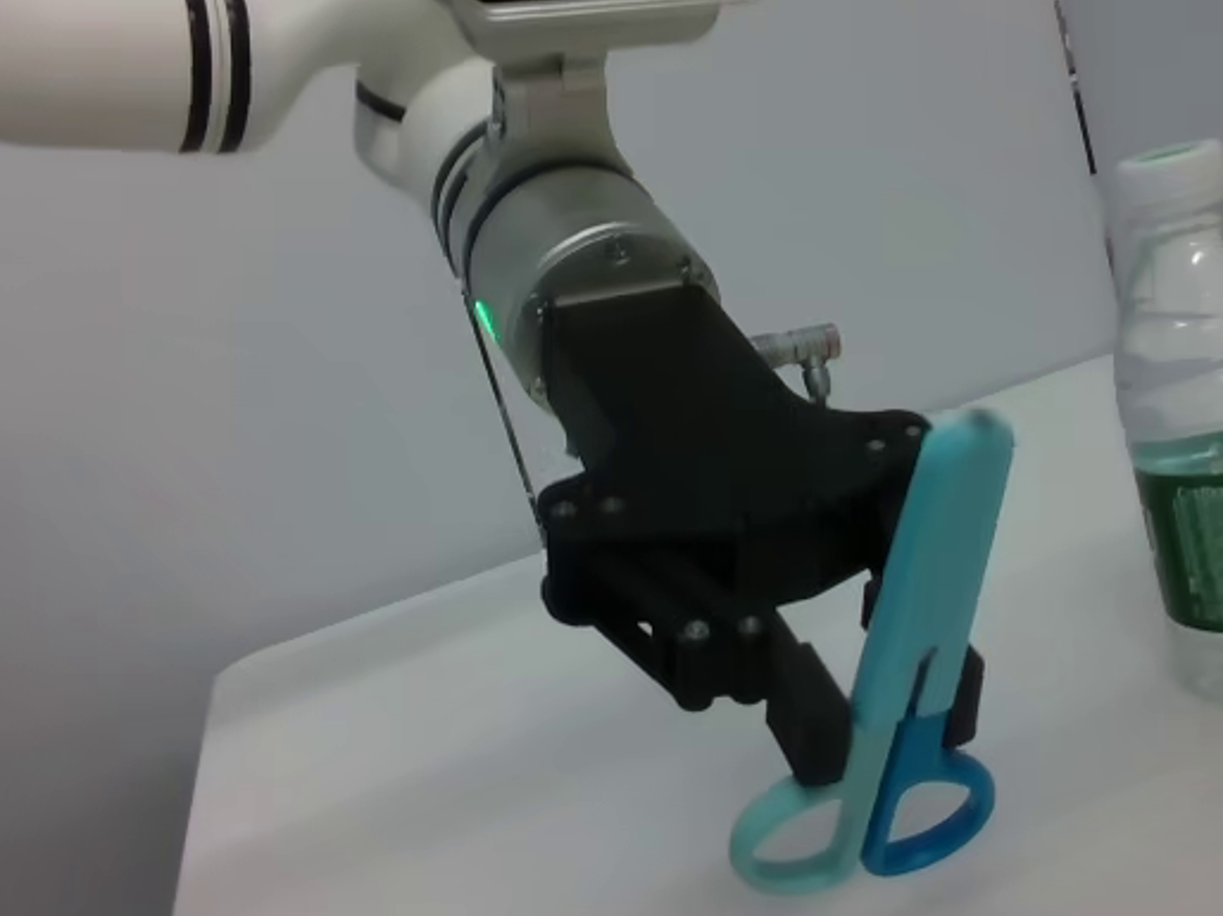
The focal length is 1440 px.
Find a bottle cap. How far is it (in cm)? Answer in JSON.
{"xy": [1183, 182], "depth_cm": 43.2}
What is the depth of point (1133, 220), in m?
0.447
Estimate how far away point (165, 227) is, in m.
0.784
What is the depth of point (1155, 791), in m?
0.433
